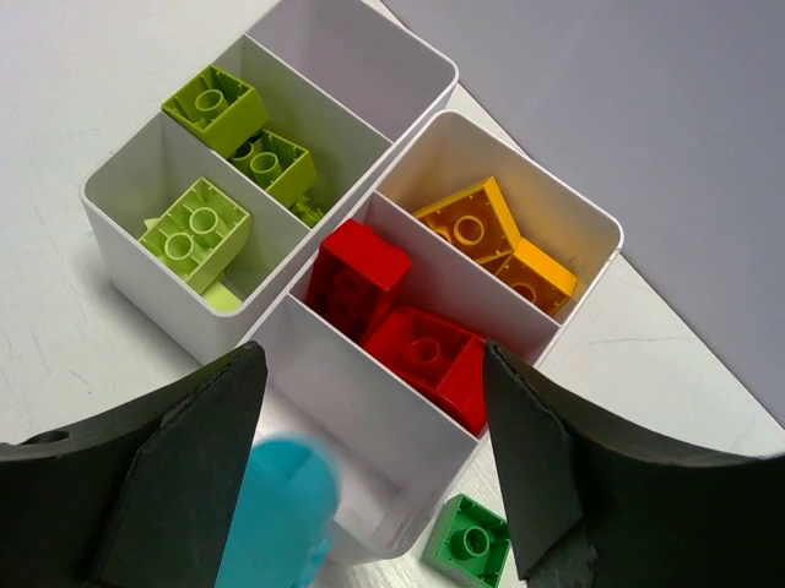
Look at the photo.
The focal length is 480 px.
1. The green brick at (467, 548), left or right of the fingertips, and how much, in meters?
Estimate: 0.043 m right.
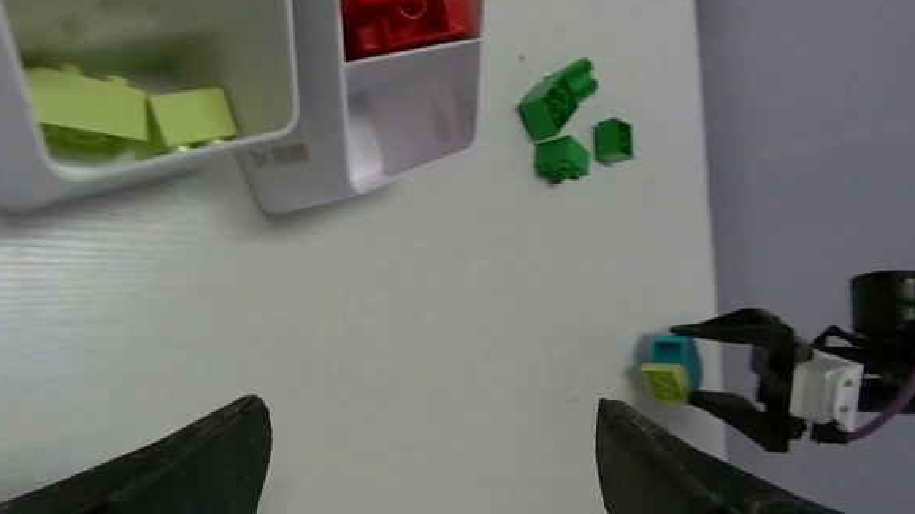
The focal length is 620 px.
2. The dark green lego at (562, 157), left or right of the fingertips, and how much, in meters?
Estimate: 0.086 m right.
